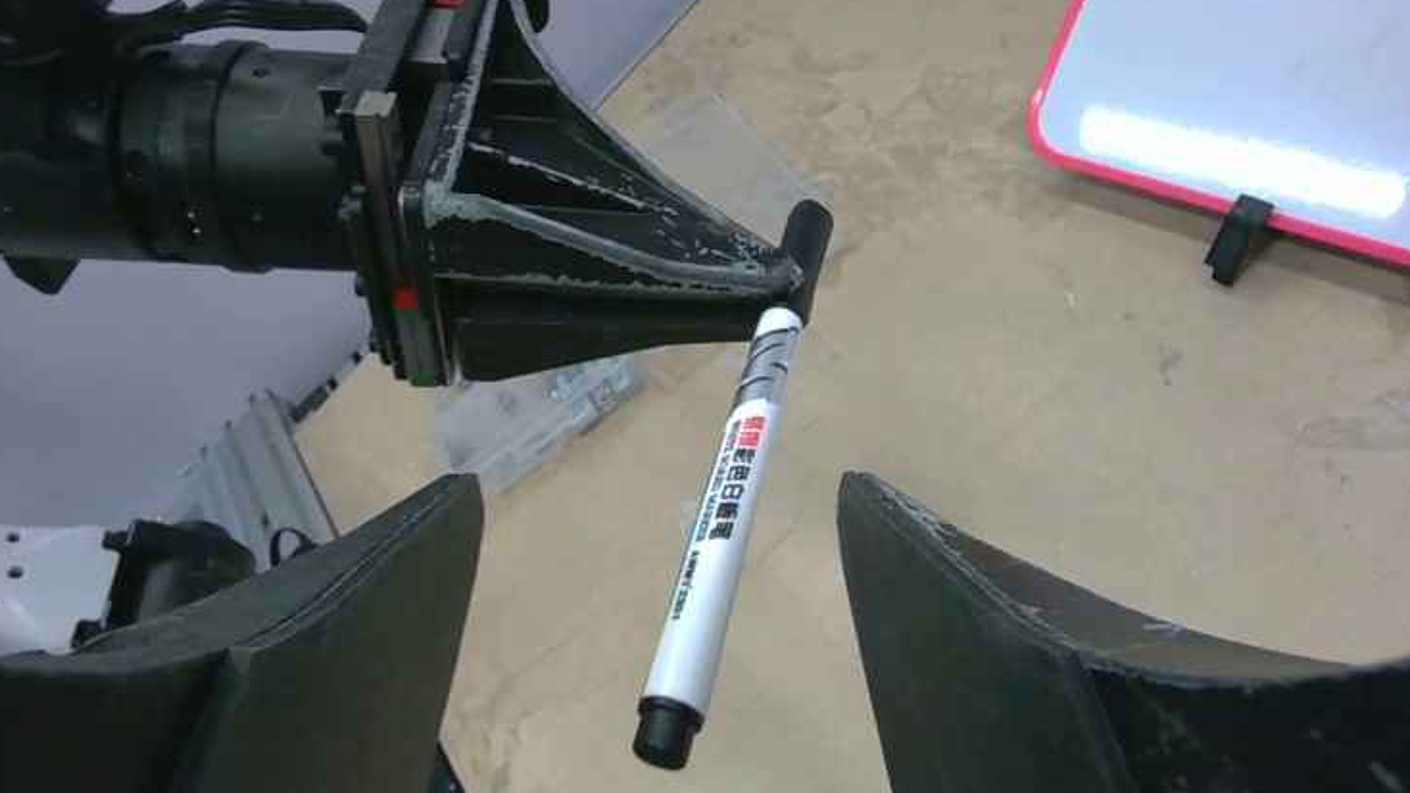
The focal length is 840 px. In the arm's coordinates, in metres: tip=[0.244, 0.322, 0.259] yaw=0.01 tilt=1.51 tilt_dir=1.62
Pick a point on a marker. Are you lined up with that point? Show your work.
Marker: pixel (675, 703)
Going straight down, the gripper lands at: (679, 520)
Offset right in the picture ≈ 0.002 m
Offset up in the picture ≈ -0.034 m
Picture right, in the arm's axes = (cos(yaw), sin(yaw)) = (cos(0.01), sin(0.01)) = (1.000, 0.010)
Picture up, in the arm's axes = (-sin(yaw), cos(yaw)) = (-0.010, 1.000)
Move = offset right · picture right + offset up · picture up = 0.002 · (1.000, 0.010) + (-0.034) · (-0.010, 1.000) = (0.002, -0.034) m
Target = tip + move = (0.244, 0.322) + (0.002, -0.034) = (0.246, 0.288) m
Length of the move = √(0.002² + (-0.034)²) = 0.034 m
Lined up (within 0.02 m)? 0.034 ≥ 0.02, so no
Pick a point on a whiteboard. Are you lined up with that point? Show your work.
Whiteboard: pixel (1257, 66)
Going straight down, the gripper lands at: (679, 520)
Offset right in the picture ≈ 0.185 m
Offset up in the picture ≈ 0.230 m
Picture right, in the arm's axes = (cos(yaw), sin(yaw)) = (cos(0.01), sin(0.01)) = (1.000, 0.010)
Picture up, in the arm's axes = (-sin(yaw), cos(yaw)) = (-0.010, 1.000)
Move = offset right · picture right + offset up · picture up = 0.185 · (1.000, 0.010) + 0.230 · (-0.010, 1.000) = (0.183, 0.232) m
Target = tip + move = (0.244, 0.322) + (0.183, 0.232) = (0.427, 0.554) m
Length of the move = √(0.183² + 0.232²) = 0.295 m
Lined up (within 0.02 m)? 0.295 ≥ 0.02, so no
